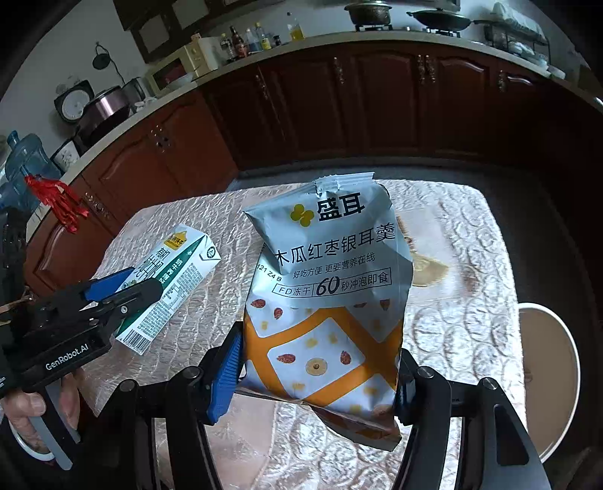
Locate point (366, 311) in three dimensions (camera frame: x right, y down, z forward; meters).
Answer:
(0.024, 0.017, 0.084)

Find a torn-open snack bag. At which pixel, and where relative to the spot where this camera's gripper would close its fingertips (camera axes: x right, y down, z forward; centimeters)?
(332, 294), offset (1.1, -2.5, -3.5)

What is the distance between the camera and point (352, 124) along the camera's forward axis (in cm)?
105.5

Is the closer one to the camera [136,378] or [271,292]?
[271,292]

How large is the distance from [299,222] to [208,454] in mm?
100

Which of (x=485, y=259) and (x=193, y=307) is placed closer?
(x=485, y=259)

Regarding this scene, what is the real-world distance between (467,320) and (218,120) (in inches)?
58.80

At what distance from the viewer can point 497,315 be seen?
0.548 feet

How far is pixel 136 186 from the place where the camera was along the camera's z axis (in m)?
0.746

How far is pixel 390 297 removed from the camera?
0.081 m

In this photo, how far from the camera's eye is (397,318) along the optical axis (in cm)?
7.7

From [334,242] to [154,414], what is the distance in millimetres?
101

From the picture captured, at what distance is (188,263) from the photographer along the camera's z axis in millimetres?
160

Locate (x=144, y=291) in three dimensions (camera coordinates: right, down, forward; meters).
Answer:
(-0.106, 0.017, 0.127)

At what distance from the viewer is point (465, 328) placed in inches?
6.86

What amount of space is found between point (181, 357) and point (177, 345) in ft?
0.059

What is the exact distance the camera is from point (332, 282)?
3.82 inches

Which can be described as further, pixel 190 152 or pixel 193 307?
pixel 190 152
